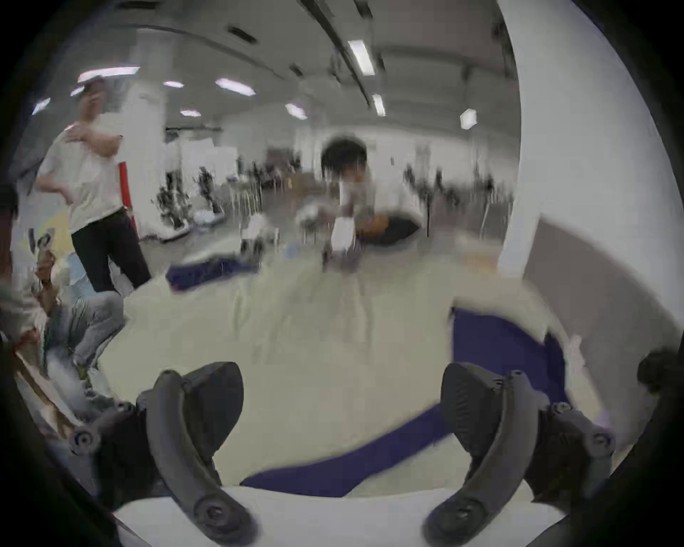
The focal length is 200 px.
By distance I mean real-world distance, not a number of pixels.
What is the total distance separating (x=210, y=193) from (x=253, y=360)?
4112mm

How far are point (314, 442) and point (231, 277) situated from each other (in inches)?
30.87

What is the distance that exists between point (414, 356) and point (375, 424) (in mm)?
241

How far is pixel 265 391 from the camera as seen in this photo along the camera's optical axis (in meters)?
0.404

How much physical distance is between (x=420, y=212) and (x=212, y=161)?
5273 mm

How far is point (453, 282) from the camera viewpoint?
95.5 centimetres

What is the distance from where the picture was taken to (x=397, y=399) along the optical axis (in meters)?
0.409

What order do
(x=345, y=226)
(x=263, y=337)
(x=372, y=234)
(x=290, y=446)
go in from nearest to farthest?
(x=290, y=446)
(x=263, y=337)
(x=345, y=226)
(x=372, y=234)

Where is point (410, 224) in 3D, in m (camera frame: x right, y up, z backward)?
(0.433, 0.315, -1.214)

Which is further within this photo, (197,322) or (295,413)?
(197,322)

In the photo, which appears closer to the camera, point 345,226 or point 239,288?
point 239,288

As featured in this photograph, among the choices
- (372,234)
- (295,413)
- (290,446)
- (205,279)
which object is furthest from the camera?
(372,234)

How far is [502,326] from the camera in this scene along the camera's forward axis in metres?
0.639

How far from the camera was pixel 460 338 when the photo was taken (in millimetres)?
593

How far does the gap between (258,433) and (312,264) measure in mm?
829

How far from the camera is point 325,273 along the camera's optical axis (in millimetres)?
960

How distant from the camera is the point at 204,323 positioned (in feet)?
1.890

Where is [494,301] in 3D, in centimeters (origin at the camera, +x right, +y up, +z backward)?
(74.4, -13.4, -80.4)

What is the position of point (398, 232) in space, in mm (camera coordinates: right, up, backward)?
(345, 257, -1197)

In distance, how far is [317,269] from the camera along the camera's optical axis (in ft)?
3.267

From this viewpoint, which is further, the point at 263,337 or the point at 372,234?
the point at 372,234

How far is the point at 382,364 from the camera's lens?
0.504 metres

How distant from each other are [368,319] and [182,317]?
0.679 meters
